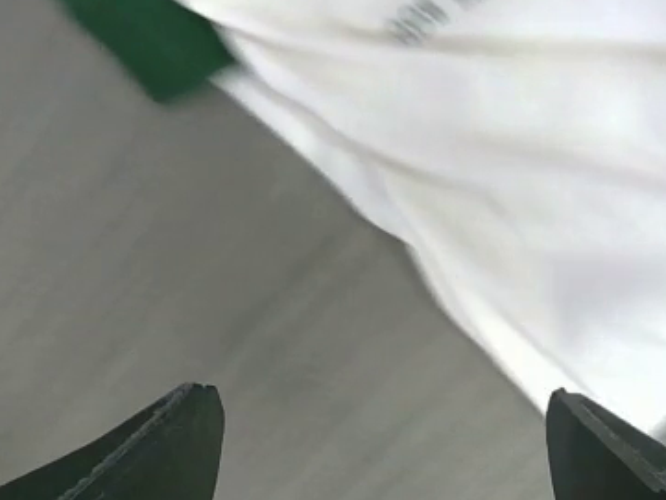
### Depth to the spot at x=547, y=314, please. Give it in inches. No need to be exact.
9

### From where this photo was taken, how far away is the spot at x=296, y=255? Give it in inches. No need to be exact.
10

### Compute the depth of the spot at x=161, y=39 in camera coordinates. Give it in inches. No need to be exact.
9

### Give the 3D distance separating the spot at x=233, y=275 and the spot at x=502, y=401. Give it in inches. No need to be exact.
4

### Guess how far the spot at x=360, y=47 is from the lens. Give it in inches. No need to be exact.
8

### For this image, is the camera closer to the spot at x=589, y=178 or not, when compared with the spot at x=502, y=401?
yep

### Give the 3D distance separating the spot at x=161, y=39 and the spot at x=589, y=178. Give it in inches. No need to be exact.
5

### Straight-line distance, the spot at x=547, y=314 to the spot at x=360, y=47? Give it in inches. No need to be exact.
4

